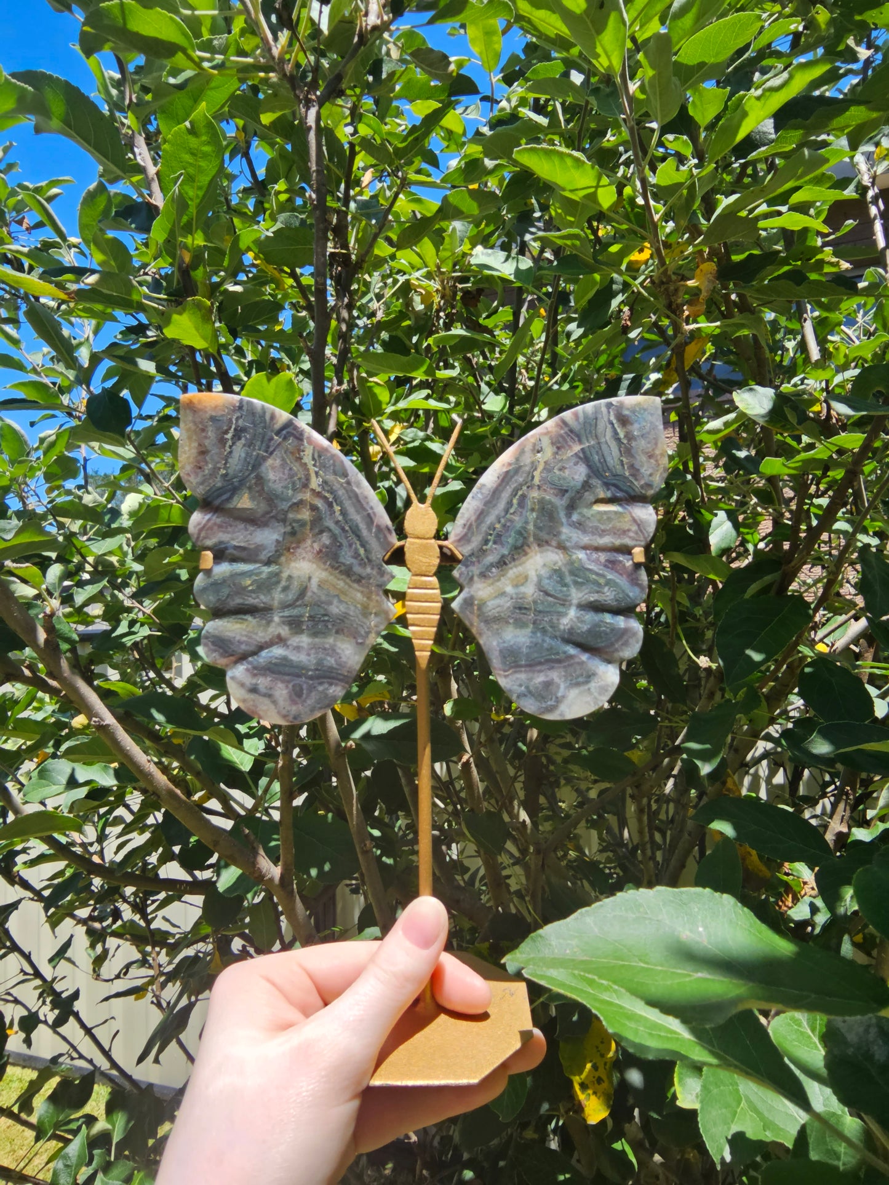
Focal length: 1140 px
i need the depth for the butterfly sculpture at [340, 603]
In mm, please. Maybe 374 mm.
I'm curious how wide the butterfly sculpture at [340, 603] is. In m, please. Around 0.145 m, I'd say.
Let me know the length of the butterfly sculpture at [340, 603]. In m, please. around 0.210 m
